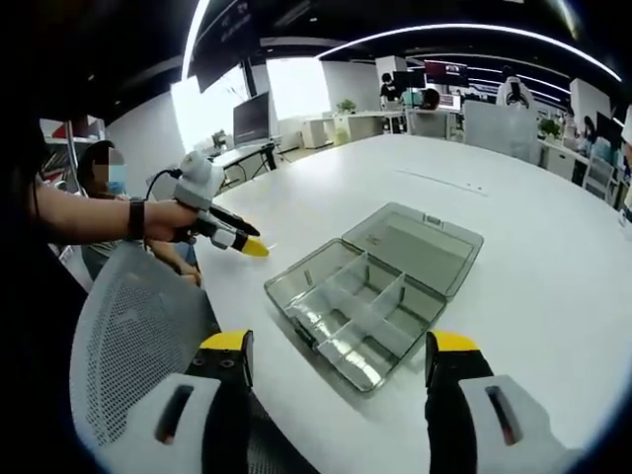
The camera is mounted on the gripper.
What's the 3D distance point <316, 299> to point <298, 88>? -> 541.5cm.
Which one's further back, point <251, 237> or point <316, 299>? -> Point <251, 237>.
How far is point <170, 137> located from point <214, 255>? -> 426.2cm.
